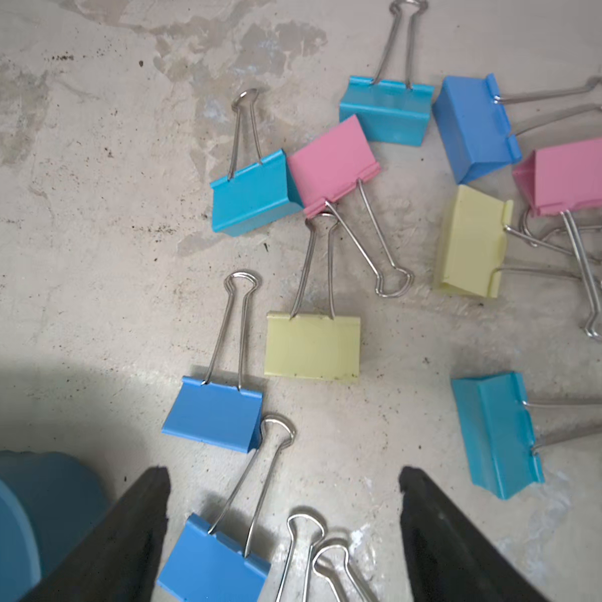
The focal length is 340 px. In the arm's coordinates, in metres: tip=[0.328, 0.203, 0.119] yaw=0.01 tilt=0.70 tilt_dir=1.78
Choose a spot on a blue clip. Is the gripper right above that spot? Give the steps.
Blue clip: pixel (213, 566)
Spot straight below the gripper: (314, 434)
Gap right in the image ~ -0.053 m
Gap up in the image ~ -0.061 m
Image right, in the arm's axes = (cos(yaw), sin(yaw)) = (cos(0.01), sin(0.01)) = (1.000, 0.010)
Image up, in the arm's axes = (-sin(yaw), cos(yaw)) = (-0.010, 1.000)
Move = gap right * image right + gap up * image up = -0.053 * (1.000, 0.010) + (-0.061) * (-0.010, 1.000) = (-0.052, -0.062) m
Target = tip + move = (0.328, 0.203) + (-0.052, -0.062) = (0.276, 0.141) m
Length of the move = sqrt((-0.052)**2 + (-0.062)**2) = 0.081 m
Lined up (within 0.02 m)? 0.081 >= 0.02, so no
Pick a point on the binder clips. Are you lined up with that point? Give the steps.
Binder clips: pixel (312, 343)
Spot straight below the gripper: (314, 434)
Gap right in the image ~ 0.001 m
Gap up in the image ~ 0.047 m
Image right, in the arm's axes = (cos(yaw), sin(yaw)) = (cos(0.01), sin(0.01)) = (1.000, 0.010)
Image up, in the arm's axes = (-sin(yaw), cos(yaw)) = (-0.010, 1.000)
Move = gap right * image right + gap up * image up = 0.001 * (1.000, 0.010) + 0.047 * (-0.010, 1.000) = (0.001, 0.047) m
Target = tip + move = (0.328, 0.203) + (0.001, 0.047) = (0.329, 0.250) m
Length of the move = sqrt(0.001**2 + 0.047**2) = 0.047 m
Lined up (within 0.02 m)? 0.047 >= 0.02, so no
